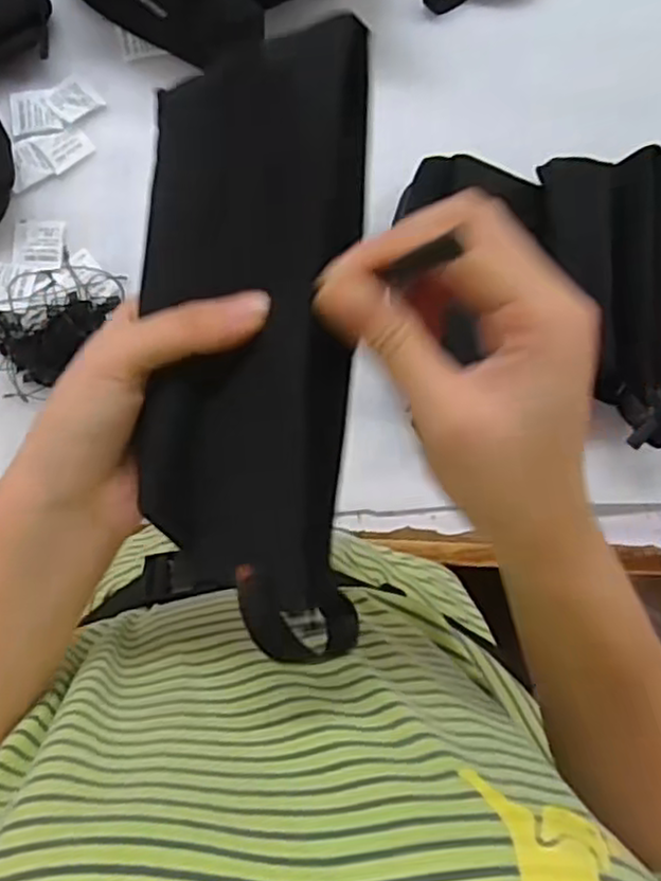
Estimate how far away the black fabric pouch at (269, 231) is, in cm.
24.7
